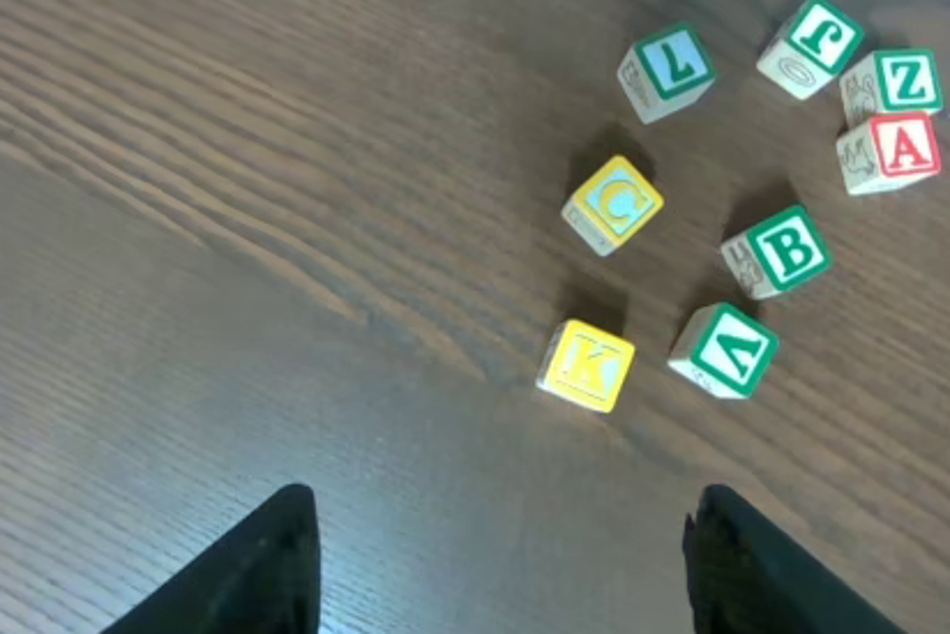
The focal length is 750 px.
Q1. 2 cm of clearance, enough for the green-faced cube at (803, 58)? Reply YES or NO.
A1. NO

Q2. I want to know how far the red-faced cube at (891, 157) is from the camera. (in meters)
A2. 0.334 m

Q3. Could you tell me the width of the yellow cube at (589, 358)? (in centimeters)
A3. 3.3 cm

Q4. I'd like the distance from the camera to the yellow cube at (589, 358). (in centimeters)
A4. 30.8 cm

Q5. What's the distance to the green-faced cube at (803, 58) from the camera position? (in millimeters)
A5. 342 mm

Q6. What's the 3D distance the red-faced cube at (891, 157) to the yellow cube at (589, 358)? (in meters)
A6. 0.166 m

